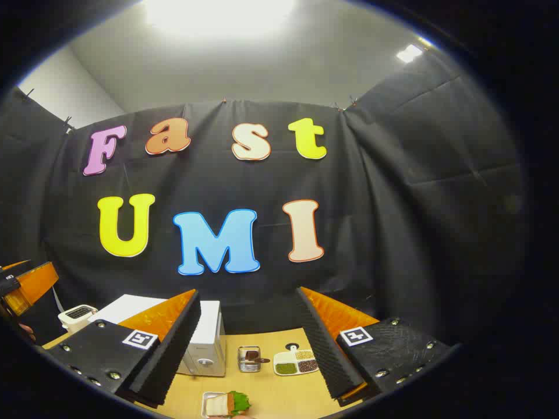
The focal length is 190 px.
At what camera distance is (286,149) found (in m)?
0.893

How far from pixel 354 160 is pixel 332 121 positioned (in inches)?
12.50

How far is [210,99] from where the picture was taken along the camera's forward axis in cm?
87.1

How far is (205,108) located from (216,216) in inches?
26.24

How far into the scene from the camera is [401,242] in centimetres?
70.2

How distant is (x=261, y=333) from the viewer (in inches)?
27.77

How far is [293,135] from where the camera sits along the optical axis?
91.7 cm

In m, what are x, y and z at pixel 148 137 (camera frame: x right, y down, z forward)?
(-0.620, -0.419, 0.686)

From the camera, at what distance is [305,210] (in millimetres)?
862

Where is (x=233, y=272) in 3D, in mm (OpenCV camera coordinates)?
(-186, 305, 731)

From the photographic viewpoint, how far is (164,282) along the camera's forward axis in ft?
2.051

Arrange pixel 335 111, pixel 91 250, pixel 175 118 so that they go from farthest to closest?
pixel 335 111
pixel 175 118
pixel 91 250

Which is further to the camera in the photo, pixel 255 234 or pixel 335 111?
pixel 335 111

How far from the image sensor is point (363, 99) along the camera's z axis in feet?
2.718

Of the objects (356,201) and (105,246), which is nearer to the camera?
(105,246)

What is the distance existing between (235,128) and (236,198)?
0.411m

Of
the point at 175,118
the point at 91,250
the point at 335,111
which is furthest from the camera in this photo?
the point at 335,111

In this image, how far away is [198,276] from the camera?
685 mm

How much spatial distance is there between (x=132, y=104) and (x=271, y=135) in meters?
1.942

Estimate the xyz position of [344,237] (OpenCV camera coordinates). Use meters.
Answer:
(0.325, 0.153, 0.876)

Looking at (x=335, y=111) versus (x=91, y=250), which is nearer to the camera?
(x=91, y=250)

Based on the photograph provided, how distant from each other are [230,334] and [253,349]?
23.5cm

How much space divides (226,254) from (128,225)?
18.20 inches
